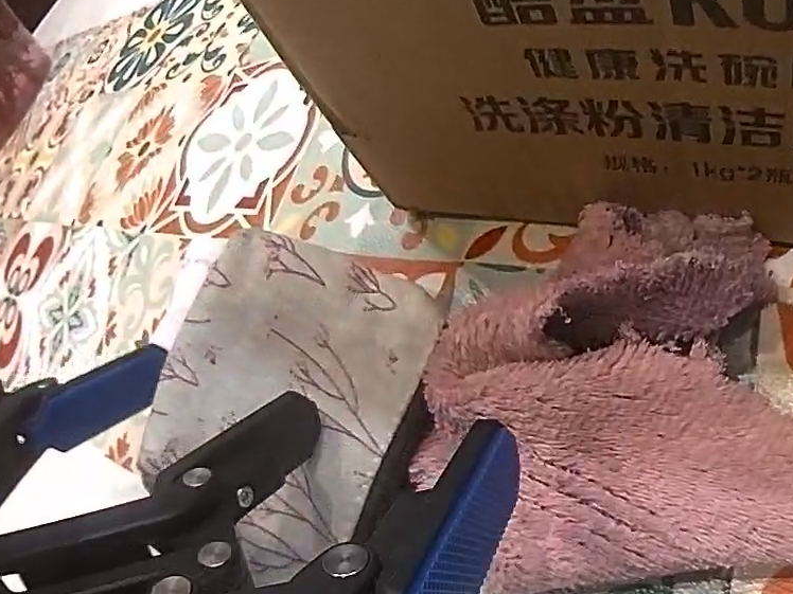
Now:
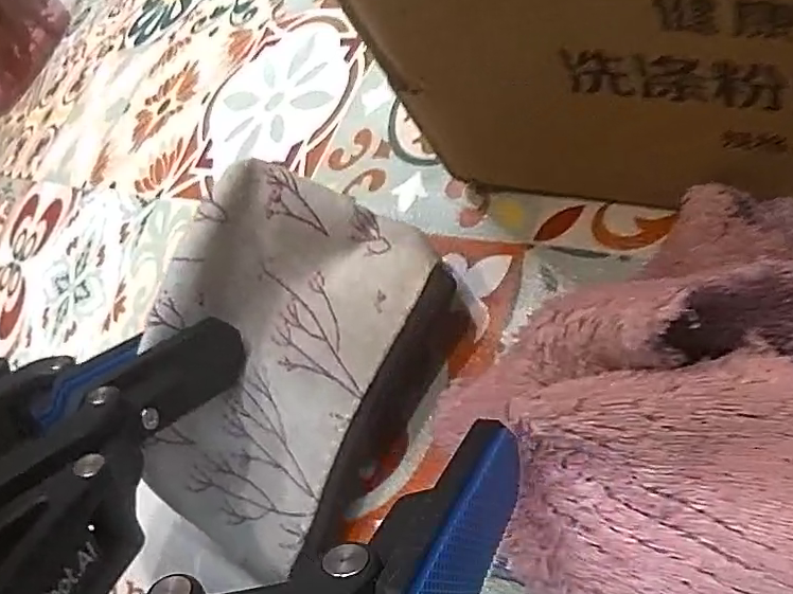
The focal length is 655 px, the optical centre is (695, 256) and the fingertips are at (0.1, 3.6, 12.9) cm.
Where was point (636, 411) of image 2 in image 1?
[530, 395]
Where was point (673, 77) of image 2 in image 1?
[552, 114]
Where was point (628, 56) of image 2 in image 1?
[513, 99]
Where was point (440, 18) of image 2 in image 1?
[366, 76]
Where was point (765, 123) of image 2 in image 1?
[634, 147]
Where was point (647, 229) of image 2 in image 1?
[558, 244]
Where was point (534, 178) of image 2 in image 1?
[464, 204]
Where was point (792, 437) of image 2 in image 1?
[663, 415]
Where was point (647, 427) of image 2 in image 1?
[539, 408]
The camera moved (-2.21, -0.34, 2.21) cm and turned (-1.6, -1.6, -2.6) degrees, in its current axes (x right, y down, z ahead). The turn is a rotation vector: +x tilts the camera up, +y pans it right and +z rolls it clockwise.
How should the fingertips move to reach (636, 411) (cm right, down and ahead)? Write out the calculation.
Match in image 1: (530, 395)
Lens distortion: too large to triangulate
Depth ≈ 11.5 cm
Right of the camera = (x − centre x) × depth / focal length = (636 − 695) × 11.5 / 655 = -1.0 cm
Down from the camera = (y − centre y) × depth / focal length = (411 − 256) × 11.5 / 655 = 2.7 cm
Offset = (right, down, depth) − fingertips = (-1.0, 2.7, 11.5) − (0.1, 3.6, 12.9) = (-1.1, -0.9, -1.4) cm
Between the fingers? maybe
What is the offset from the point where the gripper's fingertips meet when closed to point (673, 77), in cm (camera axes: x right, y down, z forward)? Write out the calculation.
Match in image 1: (552, 114)
Lens distortion: small
Corrected for the turn = (552, 114) rotated by (1.6, 1.6, 2.6) degrees = (577, 90)
Shift in x = 577 − 673 = -96 px
Pixels from centre = 577 − 695 = -118 px
Depth = (focal length × move right − pixels from centre × move ahead) / shift = (655 × (-2.21) − (-118) × 2.21) / (-96) = (-1447.55 − (-260.78)) / (-96) = -1186.77 / (-96) = 12.4 cm
Right of the camera = (x − centre x) × depth / focal length = (673 − 695) × 12.4 / 655 = -0.4 cm
Down from the camera = (y − centre y) × depth / focal length = (77 − 256) × 12.4 / 655 = -3.4 cm
Offset = (right, down, depth) − fingertips = (-0.4, -3.4, 12.4) − (0.1, 3.6, 12.9) = (-0.5, -7.0, -0.5) cm
Between the fingers? no
